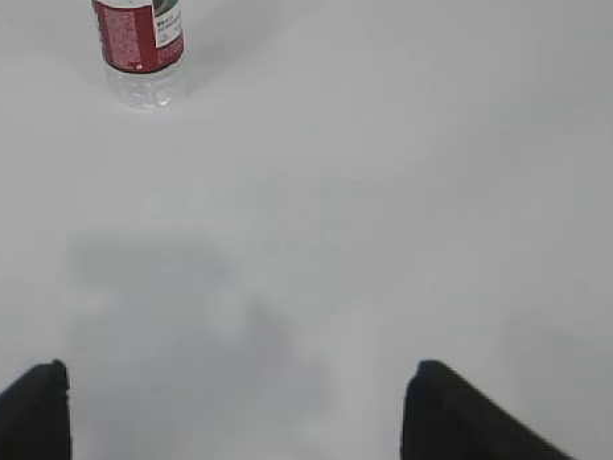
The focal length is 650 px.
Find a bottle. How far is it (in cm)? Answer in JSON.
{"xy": [136, 4], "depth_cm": 43.5}
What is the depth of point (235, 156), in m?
0.476
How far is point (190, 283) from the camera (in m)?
0.405
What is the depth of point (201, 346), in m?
0.377
